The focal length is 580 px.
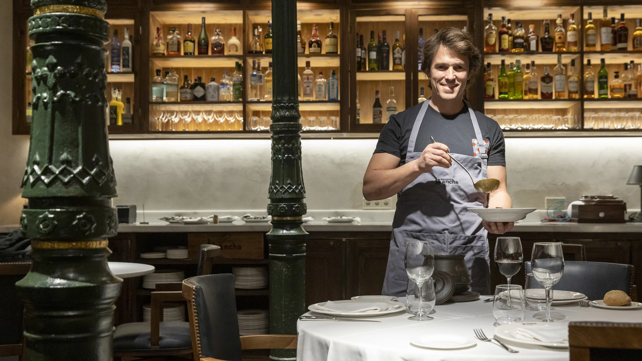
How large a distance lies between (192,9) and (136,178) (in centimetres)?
146

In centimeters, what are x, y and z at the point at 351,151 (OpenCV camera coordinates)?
(25, -24, 474)

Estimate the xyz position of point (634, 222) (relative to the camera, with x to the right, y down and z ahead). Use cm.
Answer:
(219, 30, 404)

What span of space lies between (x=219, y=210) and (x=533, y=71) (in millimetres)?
2746

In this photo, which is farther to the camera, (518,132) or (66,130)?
(518,132)

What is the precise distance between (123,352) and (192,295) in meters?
1.18

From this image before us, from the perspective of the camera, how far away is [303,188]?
2.36m

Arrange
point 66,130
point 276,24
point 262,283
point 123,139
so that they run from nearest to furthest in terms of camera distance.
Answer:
1. point 66,130
2. point 276,24
3. point 262,283
4. point 123,139

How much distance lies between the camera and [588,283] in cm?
207

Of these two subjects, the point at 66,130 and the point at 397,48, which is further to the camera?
the point at 397,48

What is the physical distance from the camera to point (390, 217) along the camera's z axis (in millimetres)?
4605

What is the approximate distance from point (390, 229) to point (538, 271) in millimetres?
2425

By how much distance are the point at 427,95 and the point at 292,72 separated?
7.73 ft

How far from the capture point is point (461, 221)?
2113mm

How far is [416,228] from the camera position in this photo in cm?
212

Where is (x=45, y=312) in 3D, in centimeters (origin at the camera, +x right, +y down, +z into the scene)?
(-41, 19, 85)

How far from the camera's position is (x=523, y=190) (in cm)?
467

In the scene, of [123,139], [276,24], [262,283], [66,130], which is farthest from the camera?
[123,139]

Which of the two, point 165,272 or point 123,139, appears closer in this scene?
point 165,272

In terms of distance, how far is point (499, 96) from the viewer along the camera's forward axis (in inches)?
177

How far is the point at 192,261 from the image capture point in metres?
3.96

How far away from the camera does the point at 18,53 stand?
15.0ft

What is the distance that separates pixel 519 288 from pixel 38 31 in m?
1.21
